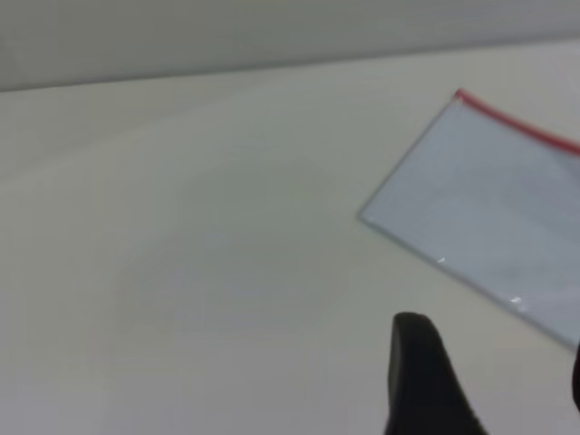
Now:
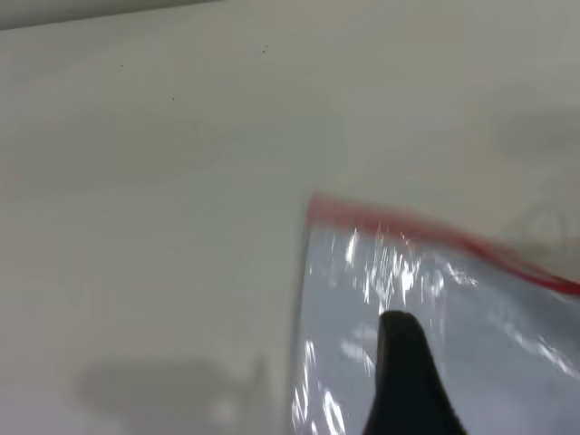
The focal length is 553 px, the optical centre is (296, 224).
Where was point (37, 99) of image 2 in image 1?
[201, 112]
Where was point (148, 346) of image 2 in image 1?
[256, 265]
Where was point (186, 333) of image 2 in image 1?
[283, 260]
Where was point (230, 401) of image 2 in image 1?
[310, 306]
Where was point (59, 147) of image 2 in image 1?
[211, 141]
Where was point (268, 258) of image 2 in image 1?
[345, 217]
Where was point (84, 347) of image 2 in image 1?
[215, 260]
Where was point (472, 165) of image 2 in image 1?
[512, 165]
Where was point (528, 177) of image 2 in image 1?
[560, 176]
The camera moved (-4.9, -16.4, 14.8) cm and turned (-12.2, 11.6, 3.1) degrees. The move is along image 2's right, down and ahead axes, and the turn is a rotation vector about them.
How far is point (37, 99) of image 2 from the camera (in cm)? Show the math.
In image 1: (201, 112)
Lens distortion: small
Corrected for the turn = (201, 112) rotated by (12.2, -11.6, -3.1) degrees = (57, -20)
Shift in y = -20 - 99 = -119 px
Pixels from centre = -20 - 224 = -244 px
Depth = (focal length · move down - pixels from centre · move ahead) / shift = (553 · (-16.4) - (-244) · 14.8) / (-119) = (-9069.2 - (-3611.2)) / (-119) = -5458 / (-119) = 45.9 cm
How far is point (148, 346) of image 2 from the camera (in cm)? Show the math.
In image 1: (256, 265)
Lens distortion: small
Corrected for the turn = (256, 265) rotated by (12.2, -11.6, -3.1) degrees = (138, 151)
Shift in y = 151 - 346 = -195 px
Pixels from centre = 151 - 224 = -73 px
Depth = (focal length · move down - pixels from centre · move ahead) / shift = (553 · (-16.4) - (-73) · 14.8) / (-195) = (-9069.2 - (-1080.4)) / (-195) = -7988.8 / (-195) = 41.0 cm
